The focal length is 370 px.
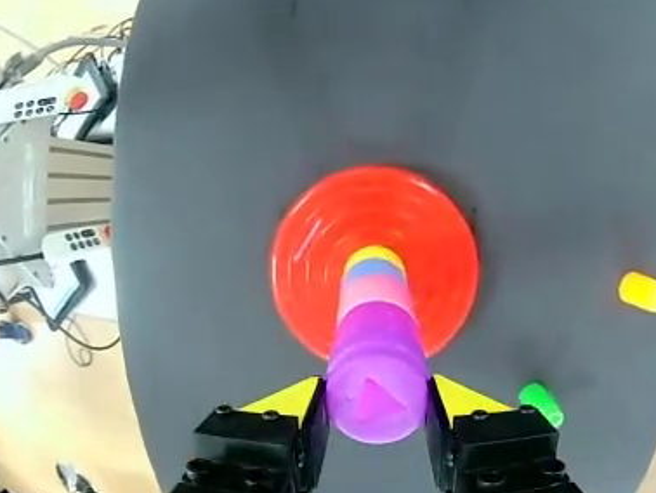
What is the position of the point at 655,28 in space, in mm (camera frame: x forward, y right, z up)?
(224, 342, 248)

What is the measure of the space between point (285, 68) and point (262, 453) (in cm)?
29.5

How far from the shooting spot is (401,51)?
0.278 metres

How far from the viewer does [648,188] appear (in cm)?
25.6

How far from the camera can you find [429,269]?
0.907 feet

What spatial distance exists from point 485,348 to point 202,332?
0.881 feet

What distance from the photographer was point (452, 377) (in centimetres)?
31.0

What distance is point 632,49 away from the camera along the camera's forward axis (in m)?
0.237

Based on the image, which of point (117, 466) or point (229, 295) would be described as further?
point (117, 466)

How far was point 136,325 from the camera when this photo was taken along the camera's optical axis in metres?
0.351

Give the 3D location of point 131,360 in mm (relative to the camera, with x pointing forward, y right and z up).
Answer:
(359, -227, -125)

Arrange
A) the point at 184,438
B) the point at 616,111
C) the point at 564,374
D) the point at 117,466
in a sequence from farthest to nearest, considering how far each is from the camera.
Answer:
1. the point at 117,466
2. the point at 184,438
3. the point at 564,374
4. the point at 616,111

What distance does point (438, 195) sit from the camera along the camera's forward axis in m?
0.267

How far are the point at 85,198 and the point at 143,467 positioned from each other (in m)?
1.526

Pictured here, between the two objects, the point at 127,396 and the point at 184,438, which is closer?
the point at 184,438

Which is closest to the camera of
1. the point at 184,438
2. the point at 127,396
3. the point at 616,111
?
the point at 616,111

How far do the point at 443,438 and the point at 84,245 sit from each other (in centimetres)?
52.8

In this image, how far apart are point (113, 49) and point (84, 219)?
0.607 metres

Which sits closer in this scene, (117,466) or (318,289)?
(318,289)

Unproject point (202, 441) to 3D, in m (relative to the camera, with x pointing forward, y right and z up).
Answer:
(0.092, -0.039, -0.056)

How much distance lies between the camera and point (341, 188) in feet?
0.902

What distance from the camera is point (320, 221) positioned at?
28.0 cm

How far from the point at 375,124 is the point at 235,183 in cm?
13.1
